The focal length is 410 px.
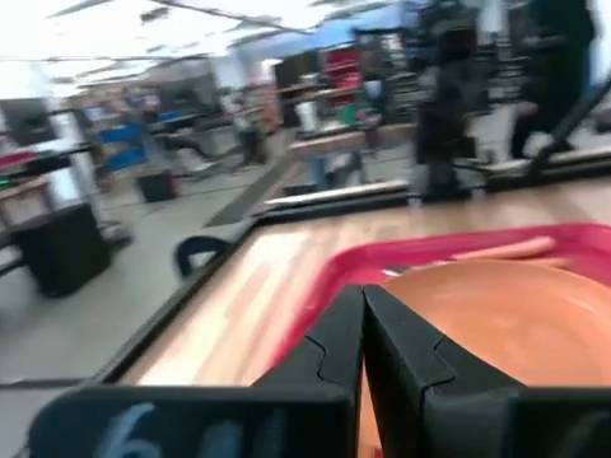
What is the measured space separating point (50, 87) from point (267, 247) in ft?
17.754

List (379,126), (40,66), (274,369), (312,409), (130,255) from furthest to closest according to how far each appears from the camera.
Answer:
1. (40,66)
2. (130,255)
3. (379,126)
4. (274,369)
5. (312,409)

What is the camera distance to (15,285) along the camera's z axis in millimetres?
3763

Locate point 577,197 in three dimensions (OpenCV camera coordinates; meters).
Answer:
(0.407, -0.047, 0.592)

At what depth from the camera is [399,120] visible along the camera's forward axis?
5.838ft

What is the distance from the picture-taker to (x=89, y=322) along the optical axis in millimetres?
2739

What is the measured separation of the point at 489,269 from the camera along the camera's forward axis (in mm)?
409

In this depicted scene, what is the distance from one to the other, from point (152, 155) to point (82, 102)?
988 millimetres

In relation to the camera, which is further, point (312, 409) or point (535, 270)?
point (535, 270)

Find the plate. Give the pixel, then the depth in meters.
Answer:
(528,305), 0.370 meters

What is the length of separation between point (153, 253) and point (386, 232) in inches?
134.88

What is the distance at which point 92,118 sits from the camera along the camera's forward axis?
5249 millimetres

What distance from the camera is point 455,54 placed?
542 mm

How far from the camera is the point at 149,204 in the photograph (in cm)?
548.4

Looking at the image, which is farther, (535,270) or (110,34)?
(110,34)

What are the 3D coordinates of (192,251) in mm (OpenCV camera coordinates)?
(-186, 37, 697)

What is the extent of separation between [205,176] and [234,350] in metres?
5.560

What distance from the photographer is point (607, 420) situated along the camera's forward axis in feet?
0.112
